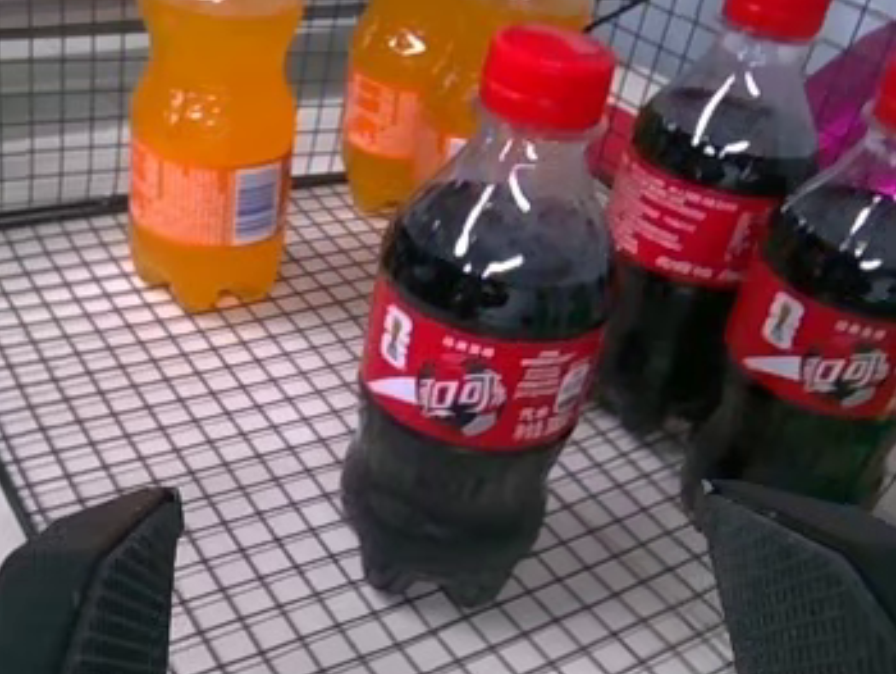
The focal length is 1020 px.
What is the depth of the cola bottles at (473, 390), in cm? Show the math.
Real size ≈ 15.1 cm
Opposite edges: (437, 589), (541, 27)
Apparent size = √((541 - 437)² + (589 - 27)²) = 572 px
Depth = focal length · real size / apparent size = 1020 · 15.1 / 572 = 26.9 cm
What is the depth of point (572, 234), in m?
0.244
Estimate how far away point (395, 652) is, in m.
0.288
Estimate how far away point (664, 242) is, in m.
0.328
